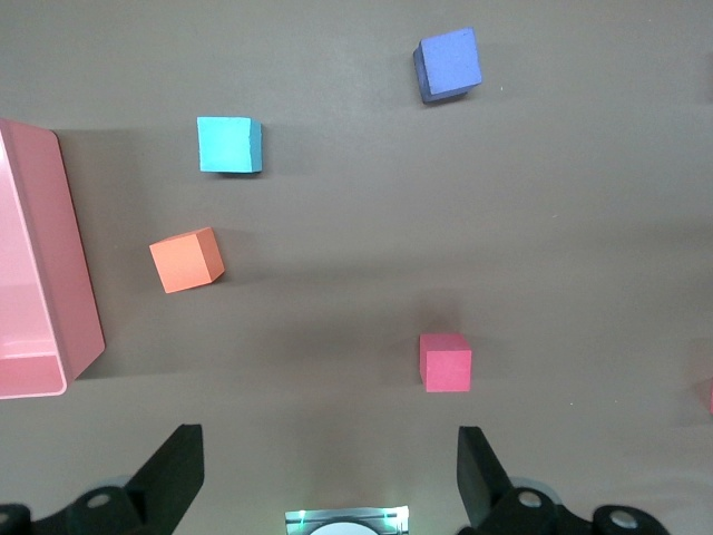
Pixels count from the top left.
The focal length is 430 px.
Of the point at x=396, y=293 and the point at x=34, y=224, the point at x=34, y=224 is higher.
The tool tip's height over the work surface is 42.7 cm.
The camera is 57.1 cm above the work surface.
